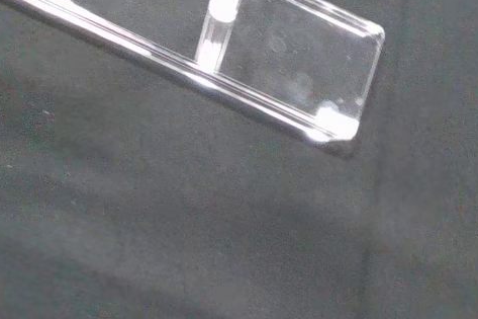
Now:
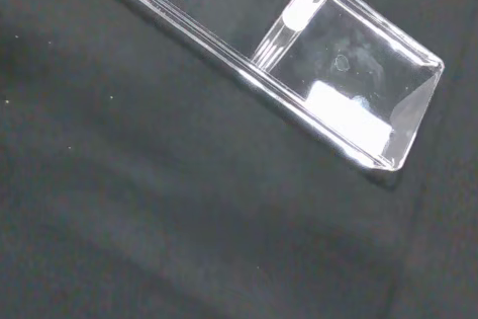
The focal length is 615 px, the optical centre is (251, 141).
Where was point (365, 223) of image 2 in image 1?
[326, 193]
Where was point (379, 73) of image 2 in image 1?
[319, 49]
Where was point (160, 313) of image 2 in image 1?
[122, 312]
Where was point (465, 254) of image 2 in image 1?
[436, 208]
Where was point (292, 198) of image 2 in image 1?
[247, 181]
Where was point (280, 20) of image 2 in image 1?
[209, 15]
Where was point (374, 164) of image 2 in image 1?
[328, 137]
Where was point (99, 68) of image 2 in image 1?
[30, 87]
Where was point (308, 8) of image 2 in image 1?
out of view
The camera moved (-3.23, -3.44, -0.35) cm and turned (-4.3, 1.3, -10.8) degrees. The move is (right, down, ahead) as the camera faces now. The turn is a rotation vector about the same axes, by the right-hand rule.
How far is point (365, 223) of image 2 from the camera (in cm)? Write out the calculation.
In image 1: (326, 193)
Lens distortion: small
With the camera's turn undone = (326, 193) rotated by (4.3, -1.3, 10.8) degrees = (305, 159)
Disparity in y = 159 - 223 = -64 px
Pixels from centre = 159 - 141 = 18 px
Depth = (focal length · move down - pixels from centre · move ahead) / disparity = (615 · (-3.44) - 18 · (-0.35)) / (-64) = (-2115.6 - (-6.3)) / (-64) = -2109.3 / (-64) = 33.0 cm
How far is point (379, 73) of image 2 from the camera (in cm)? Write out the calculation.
In image 1: (319, 49)
Lens distortion: small
With the camera's turn undone = (319, 49) rotated by (4.3, -1.3, 10.8) degrees = (326, 15)
Disparity in y = 15 - 73 = -58 px
Pixels from centre = 15 - 141 = -126 px
Depth = (focal length · move down - pixels from centre · move ahead) / disparity = (615 · (-3.44) - (-126) · (-0.35)) / (-58) = (-2115.6 - 44.1) / (-58) = -2159.7 / (-58) = 37.2 cm
